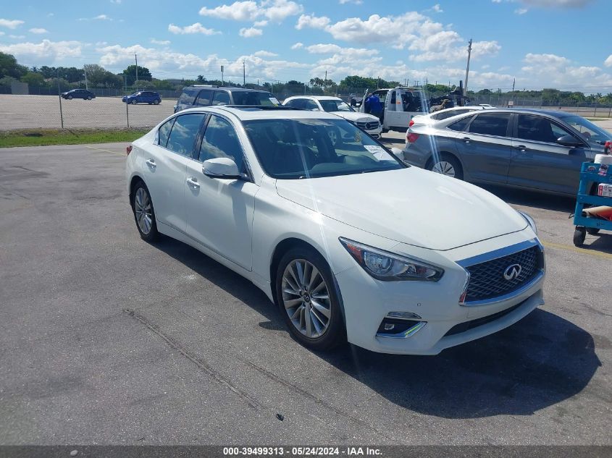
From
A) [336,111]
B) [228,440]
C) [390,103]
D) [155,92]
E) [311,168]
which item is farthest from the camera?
[155,92]

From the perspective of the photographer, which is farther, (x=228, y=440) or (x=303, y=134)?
(x=303, y=134)

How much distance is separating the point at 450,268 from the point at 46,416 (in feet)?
8.41

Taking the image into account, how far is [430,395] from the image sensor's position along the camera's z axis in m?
3.39

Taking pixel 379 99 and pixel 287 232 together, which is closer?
pixel 287 232

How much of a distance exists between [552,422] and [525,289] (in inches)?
37.0

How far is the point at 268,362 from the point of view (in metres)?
3.77

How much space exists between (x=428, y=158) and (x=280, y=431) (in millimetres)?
7992

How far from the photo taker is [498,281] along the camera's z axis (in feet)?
11.7

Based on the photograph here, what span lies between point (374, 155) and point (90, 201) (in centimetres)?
556

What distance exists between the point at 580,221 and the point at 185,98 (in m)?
13.8

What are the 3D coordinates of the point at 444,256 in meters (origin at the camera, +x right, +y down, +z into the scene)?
(0.87, 0.17, 3.36)

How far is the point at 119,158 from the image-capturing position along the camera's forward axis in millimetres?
14414

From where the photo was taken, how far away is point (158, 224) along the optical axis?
19.7 feet

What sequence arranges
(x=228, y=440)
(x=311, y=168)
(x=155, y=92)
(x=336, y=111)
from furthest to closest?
(x=155, y=92) → (x=336, y=111) → (x=311, y=168) → (x=228, y=440)

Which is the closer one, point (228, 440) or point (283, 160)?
point (228, 440)

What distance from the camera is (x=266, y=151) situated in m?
4.66

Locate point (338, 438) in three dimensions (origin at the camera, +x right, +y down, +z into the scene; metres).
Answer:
(0.18, 1.16, 2.96)

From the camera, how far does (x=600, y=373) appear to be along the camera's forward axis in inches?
144

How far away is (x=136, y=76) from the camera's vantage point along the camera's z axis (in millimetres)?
33406

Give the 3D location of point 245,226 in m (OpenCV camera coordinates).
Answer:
(-0.50, -0.02, 4.38)

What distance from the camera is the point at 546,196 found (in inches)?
392

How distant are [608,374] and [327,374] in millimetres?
1917
